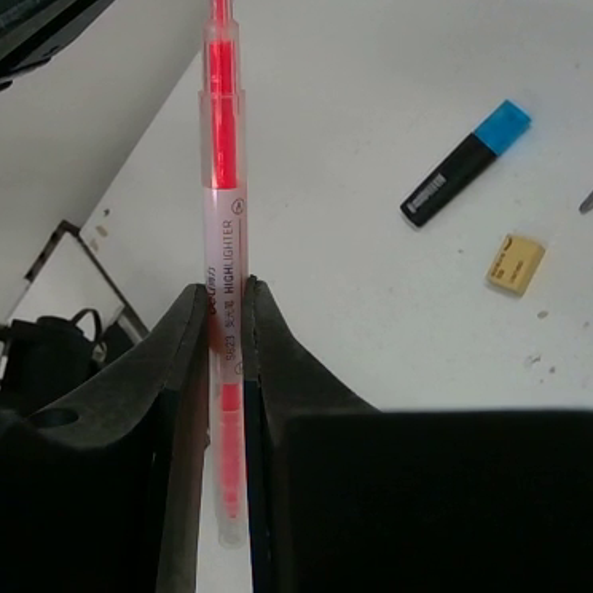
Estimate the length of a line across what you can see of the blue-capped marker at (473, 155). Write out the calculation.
Physical size ~ 10.4 cm
Edges: (407, 218), (521, 111)
Size in pixels = sqrt((521 - 407)**2 + (218 - 111)**2) = 156 px
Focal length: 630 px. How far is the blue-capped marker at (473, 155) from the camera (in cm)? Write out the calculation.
Depth = focal length * physical size / size in pixels = 630 * 10.4 / 156 = 42.0 cm
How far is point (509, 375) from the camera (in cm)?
36.7
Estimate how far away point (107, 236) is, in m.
0.736
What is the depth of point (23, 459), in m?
0.033
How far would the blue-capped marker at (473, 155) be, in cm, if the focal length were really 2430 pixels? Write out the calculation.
Depth = focal length * physical size / size in pixels = 2430 * 10.4 / 156 = 162.0 cm
